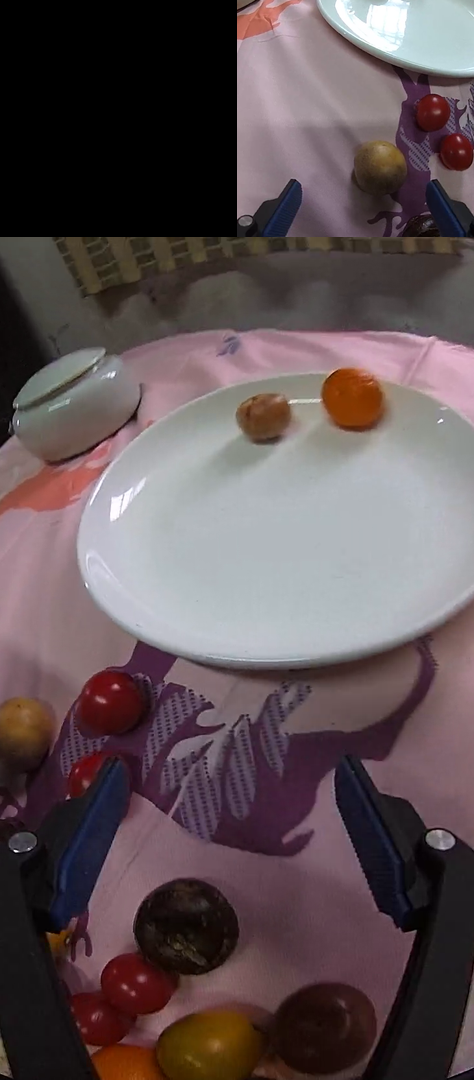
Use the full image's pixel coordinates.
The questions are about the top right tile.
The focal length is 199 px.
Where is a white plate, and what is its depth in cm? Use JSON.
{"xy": [428, 30], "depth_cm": 21.6}
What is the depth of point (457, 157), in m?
0.145
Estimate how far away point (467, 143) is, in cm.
14.8
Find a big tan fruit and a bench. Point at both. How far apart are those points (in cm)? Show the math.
Big tan fruit: pixel (380, 172), depth ≈ 13.2 cm
Bench: pixel (266, 117), depth ≈ 16.1 cm
Gap in the image plane ≈ 10.4 cm
Depth gap = 16.1 − 13.2 = 2.9 cm
Total distance = √(gap in the image plane² + depth gap²) = √(10.4² + 2.9²) = 10.8 cm
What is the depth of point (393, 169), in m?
0.134
